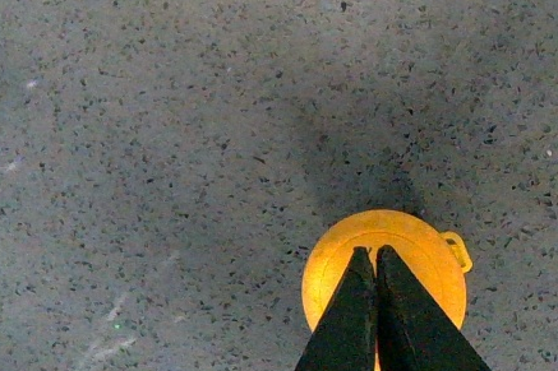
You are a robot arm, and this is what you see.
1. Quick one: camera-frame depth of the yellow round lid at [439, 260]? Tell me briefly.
Approximately 11.8 cm.
